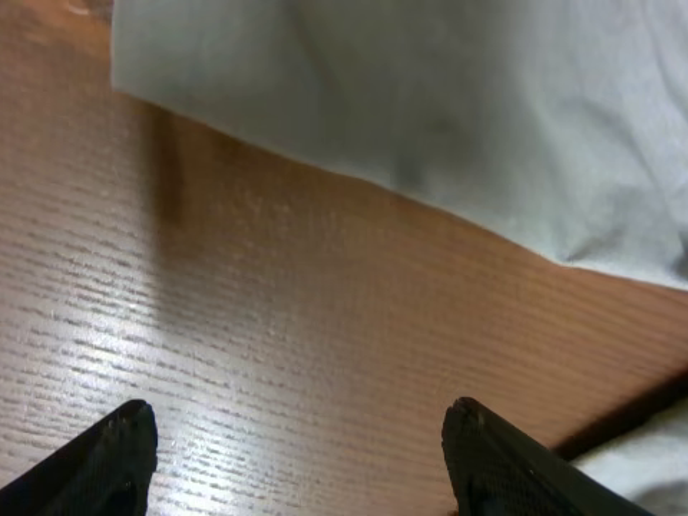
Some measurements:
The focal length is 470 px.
I need to move sideways to line up with the cloth at column 551, row 115, and the move is 0.079m to the right.
For the fingers to point right at the cloth at column 551, row 115, the wrist-cam view says move up.
Projected onto the approach axis, the distance from the fingertips to the cloth at column 551, row 115 comes to 0.081m.
